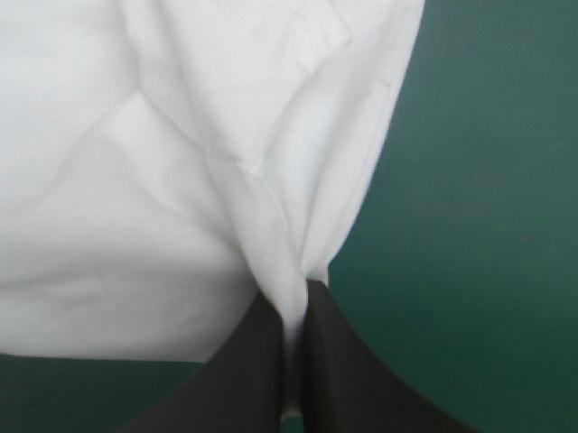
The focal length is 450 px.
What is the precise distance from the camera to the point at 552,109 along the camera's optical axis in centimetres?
20.4

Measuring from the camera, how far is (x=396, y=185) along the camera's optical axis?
0.702 ft

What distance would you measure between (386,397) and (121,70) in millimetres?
144

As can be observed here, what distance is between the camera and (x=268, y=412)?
63 mm

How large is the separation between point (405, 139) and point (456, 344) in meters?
0.111

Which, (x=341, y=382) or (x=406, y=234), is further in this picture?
(x=406, y=234)

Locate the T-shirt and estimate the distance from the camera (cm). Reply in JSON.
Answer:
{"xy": [163, 180], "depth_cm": 15.1}

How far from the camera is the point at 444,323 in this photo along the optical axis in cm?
23.0

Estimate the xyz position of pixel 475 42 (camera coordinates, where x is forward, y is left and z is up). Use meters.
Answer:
(0.197, -0.082, 0.067)

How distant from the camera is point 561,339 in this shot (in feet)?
0.757

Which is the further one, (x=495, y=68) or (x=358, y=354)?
(x=495, y=68)

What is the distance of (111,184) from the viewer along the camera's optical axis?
0.491 ft

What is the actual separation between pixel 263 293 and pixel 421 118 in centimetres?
13.3

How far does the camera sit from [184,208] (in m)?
0.148

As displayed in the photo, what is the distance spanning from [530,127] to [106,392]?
9.74 inches

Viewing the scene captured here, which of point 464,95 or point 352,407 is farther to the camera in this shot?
point 464,95

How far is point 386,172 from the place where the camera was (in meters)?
0.213

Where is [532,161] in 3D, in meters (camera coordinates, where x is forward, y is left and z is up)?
(0.210, -0.114, 0.016)
